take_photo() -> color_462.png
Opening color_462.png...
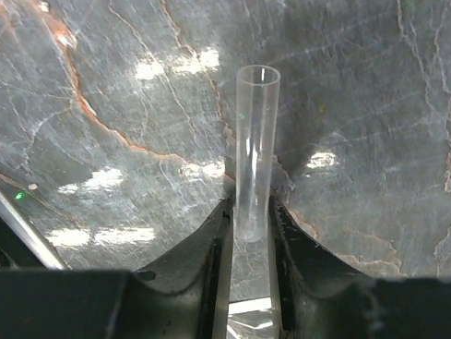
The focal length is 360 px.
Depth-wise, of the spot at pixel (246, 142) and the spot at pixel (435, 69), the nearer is the spot at pixel (435, 69).
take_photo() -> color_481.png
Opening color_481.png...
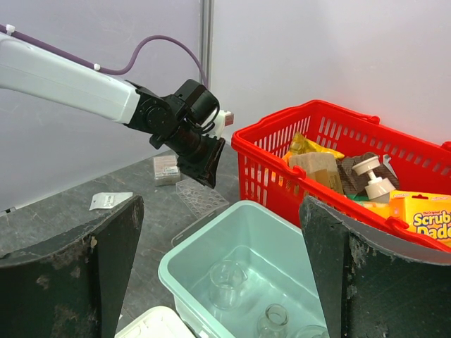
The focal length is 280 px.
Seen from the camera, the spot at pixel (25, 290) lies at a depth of 0.062 m.
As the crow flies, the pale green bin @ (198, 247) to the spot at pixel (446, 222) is 0.370 m.
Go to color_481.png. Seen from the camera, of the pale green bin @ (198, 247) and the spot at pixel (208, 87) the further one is the spot at pixel (208, 87).
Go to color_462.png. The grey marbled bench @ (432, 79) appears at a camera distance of 0.104 m.
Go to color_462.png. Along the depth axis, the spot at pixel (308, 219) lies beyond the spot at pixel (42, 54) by 0.034 m.
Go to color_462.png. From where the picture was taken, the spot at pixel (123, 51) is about 0.114 m away.
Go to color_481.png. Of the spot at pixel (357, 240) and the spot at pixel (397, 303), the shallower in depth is the spot at pixel (397, 303).
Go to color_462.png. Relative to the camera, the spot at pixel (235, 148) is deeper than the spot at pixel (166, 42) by 0.023 m.
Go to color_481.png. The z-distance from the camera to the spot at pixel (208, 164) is 0.541 m.
